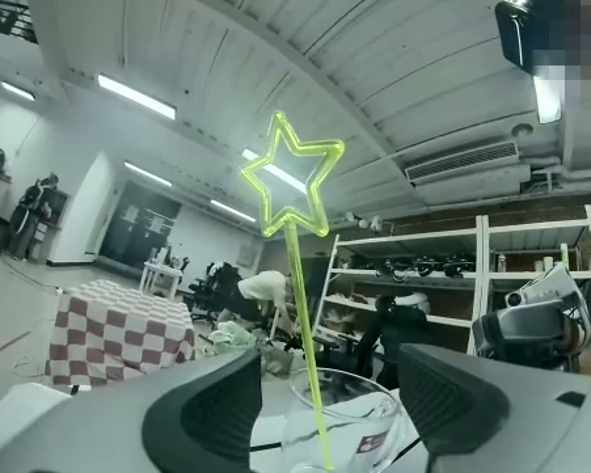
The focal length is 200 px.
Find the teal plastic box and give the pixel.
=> no teal plastic box in view
Estimate depth: point column 388, row 216. I need it in feet.
=> approx. 10.6 ft
How much more depth does point column 266, row 262 have than point column 361, row 267 in feet?
=> approx. 11.8 ft
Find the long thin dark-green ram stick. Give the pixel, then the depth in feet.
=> long thin dark-green ram stick not found
Depth to the yellow-green star stick near column 291, row 180, please. I need it in feet.
=> approx. 9.9 ft
